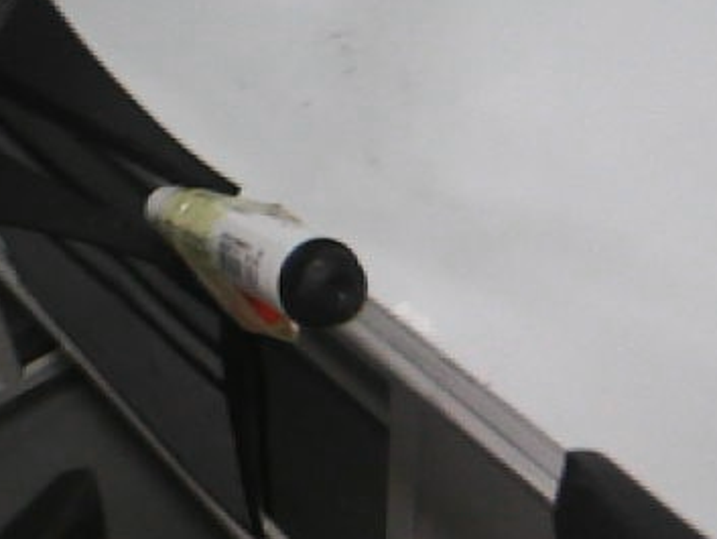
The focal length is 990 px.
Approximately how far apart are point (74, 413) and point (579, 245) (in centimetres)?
118.5

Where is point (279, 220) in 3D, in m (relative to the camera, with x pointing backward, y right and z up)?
(-0.185, -0.015, 0.009)

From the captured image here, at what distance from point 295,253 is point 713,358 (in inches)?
7.93

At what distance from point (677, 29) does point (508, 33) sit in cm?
6.4

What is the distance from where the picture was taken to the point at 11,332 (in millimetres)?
1300

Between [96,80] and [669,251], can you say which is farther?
[669,251]

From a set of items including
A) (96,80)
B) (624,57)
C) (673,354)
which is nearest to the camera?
(96,80)

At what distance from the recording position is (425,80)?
0.404m

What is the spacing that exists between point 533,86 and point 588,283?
0.264 feet

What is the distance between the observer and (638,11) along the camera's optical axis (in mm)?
362

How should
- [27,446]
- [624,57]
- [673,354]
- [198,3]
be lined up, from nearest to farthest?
[673,354]
[624,57]
[198,3]
[27,446]

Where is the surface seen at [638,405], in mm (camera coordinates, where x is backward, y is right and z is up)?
(-332, 93, -45)

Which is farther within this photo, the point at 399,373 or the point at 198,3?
the point at 198,3

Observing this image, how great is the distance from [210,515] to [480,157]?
3.291 feet

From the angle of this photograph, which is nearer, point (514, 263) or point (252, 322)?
point (252, 322)

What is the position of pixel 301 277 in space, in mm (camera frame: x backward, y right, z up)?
(-166, -10, -1)

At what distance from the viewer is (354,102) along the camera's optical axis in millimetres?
421

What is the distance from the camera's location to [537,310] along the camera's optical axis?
0.358 meters

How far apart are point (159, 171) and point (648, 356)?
18.1 cm

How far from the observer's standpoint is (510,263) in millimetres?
367

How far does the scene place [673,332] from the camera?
33.2 centimetres

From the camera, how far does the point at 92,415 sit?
1.410 m

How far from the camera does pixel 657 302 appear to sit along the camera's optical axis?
337 mm
